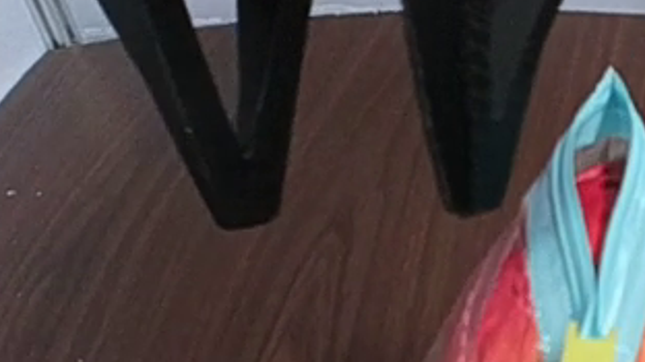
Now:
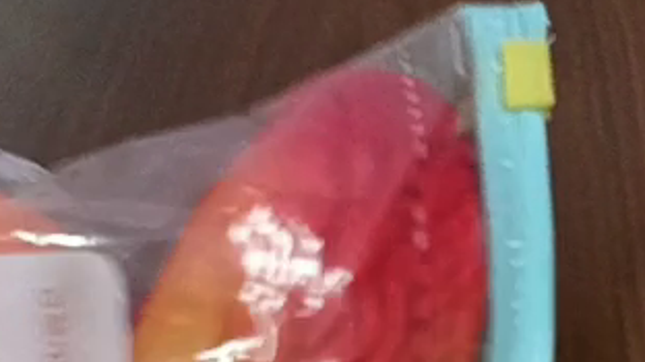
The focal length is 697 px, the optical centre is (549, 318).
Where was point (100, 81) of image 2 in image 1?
[165, 176]
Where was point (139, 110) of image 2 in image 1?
[192, 210]
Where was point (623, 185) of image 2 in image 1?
hidden
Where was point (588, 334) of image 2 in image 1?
out of view
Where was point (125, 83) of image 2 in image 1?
[184, 185]
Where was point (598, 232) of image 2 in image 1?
out of view
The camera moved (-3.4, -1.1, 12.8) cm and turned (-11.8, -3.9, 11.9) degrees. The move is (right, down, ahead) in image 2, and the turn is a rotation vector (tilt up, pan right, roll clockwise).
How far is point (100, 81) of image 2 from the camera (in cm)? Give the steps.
Same point in image 1: (165, 176)
Lens distortion: too large to triangulate
Depth: about 27.5 cm
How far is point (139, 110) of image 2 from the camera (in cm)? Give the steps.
Same point in image 1: (192, 210)
Lens distortion: too large to triangulate
Depth: about 25.5 cm
